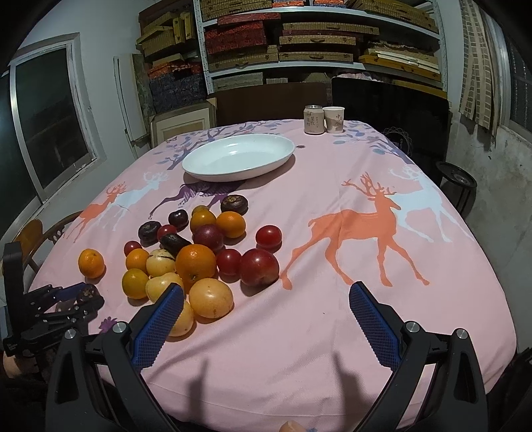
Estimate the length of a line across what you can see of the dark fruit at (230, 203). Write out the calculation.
Actual size ≈ 4.1 cm
Endpoints: (221, 202), (247, 205)
Size in pixels = √((247 − 221)² + (205 − 202)²) = 26 px
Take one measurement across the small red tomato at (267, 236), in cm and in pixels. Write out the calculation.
Actual size ≈ 3.1 cm
Endpoints: (255, 236), (281, 236)
Size in pixels = 281 − 255 = 26 px
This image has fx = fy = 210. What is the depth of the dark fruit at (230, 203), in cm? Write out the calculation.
Depth = focal length × actual size ÷ size in pixels = 210 × 4.1 ÷ 26 = 33.1 cm
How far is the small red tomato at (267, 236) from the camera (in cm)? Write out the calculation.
Depth = focal length × actual size ÷ size in pixels = 210 × 3.1 ÷ 26 = 25.0 cm
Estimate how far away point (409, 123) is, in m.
1.090
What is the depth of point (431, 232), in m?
0.220
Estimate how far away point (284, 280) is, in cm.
20.4
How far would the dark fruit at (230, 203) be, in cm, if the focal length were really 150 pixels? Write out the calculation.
Depth = focal length × actual size ÷ size in pixels = 150 × 4.1 ÷ 26 = 23.7 cm
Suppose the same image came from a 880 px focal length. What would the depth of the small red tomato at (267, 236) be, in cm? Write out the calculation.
Depth = focal length × actual size ÷ size in pixels = 880 × 3.1 ÷ 26 = 104.9 cm
